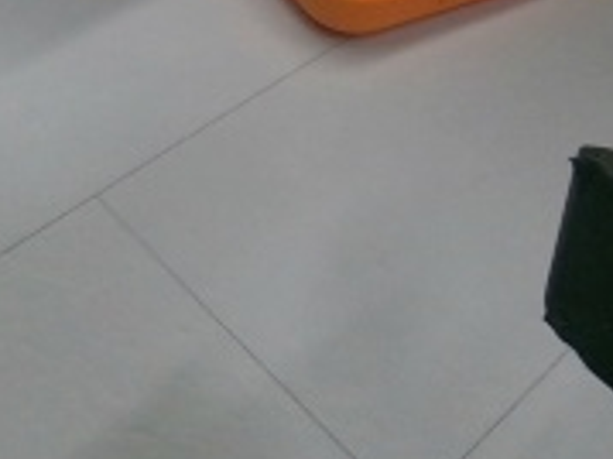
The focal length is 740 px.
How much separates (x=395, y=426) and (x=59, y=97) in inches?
4.36

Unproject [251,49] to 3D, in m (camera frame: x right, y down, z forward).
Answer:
(-0.015, -0.047, 0.197)

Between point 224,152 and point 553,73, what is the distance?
9.1cm

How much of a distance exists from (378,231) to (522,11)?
0.091 m

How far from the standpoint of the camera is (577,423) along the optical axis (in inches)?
5.73

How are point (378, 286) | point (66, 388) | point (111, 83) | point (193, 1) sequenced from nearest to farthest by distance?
point (66, 388), point (378, 286), point (111, 83), point (193, 1)

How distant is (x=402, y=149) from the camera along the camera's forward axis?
0.183 meters

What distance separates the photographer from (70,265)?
15.1 cm

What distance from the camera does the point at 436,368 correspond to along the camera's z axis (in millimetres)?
149

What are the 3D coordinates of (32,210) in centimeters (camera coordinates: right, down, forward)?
(-6.1, -0.4, 15.8)

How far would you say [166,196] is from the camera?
0.540 feet

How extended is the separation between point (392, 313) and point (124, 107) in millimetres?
81

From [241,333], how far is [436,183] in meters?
0.061

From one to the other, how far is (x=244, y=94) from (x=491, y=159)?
0.061 metres

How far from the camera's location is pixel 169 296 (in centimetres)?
14.9

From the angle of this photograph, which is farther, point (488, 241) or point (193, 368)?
point (488, 241)

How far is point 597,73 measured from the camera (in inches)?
8.14

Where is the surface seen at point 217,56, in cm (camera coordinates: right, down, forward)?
(-2.4, -4.5, 19.4)

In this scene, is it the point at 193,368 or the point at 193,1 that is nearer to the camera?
the point at 193,368

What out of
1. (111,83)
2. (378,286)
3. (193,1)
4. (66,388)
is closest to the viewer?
(66,388)

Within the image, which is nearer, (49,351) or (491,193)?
(49,351)

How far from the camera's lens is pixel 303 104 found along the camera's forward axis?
0.187 metres

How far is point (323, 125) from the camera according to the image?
0.184 meters
